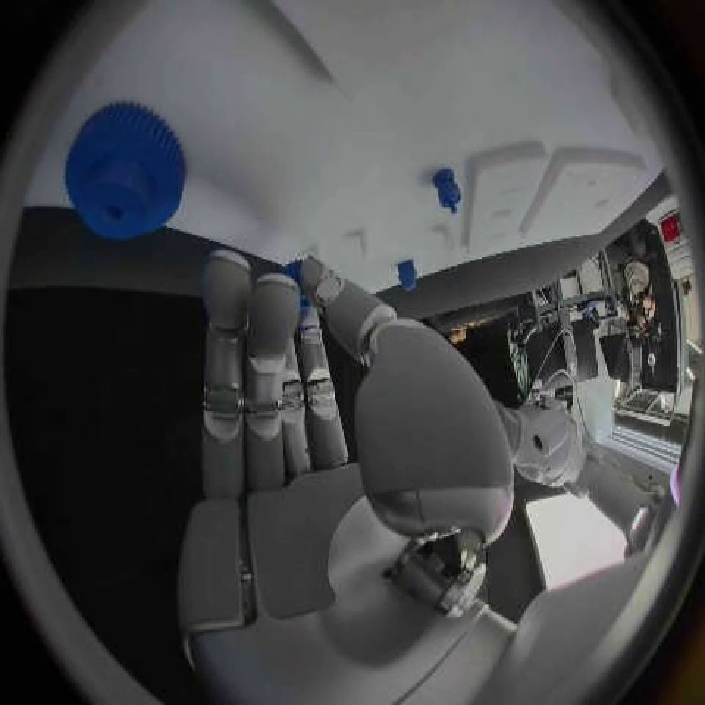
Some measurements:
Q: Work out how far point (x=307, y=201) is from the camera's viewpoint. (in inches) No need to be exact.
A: 4 inches
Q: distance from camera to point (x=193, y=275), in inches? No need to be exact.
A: 6 inches
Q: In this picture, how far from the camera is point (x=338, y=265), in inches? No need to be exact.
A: 7 inches
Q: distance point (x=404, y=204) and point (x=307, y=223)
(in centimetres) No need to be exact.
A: 7 centimetres
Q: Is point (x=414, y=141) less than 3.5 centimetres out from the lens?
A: No
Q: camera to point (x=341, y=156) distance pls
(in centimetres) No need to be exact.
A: 8 centimetres
